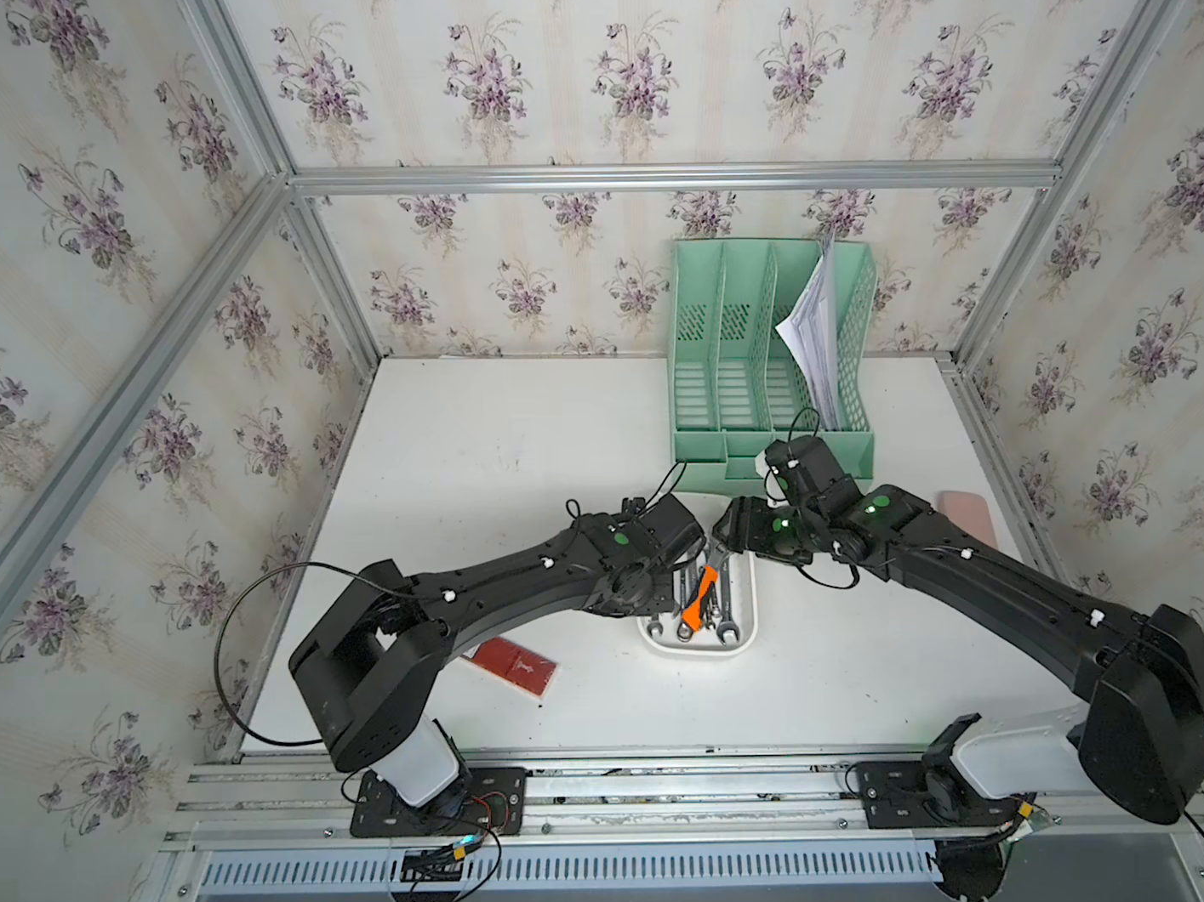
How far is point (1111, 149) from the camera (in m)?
0.907
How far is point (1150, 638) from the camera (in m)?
0.459
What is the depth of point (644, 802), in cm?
75.7
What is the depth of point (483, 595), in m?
0.493
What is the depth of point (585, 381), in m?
1.268
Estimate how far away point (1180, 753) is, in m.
0.418
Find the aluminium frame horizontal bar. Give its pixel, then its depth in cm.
(402, 172), 97.4 cm
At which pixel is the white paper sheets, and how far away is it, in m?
(808, 325), 0.909 m
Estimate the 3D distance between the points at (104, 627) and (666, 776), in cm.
65.2
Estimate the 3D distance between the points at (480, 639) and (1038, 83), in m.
1.033
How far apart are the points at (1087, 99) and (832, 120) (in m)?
0.360
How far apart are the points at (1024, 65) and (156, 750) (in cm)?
141.8
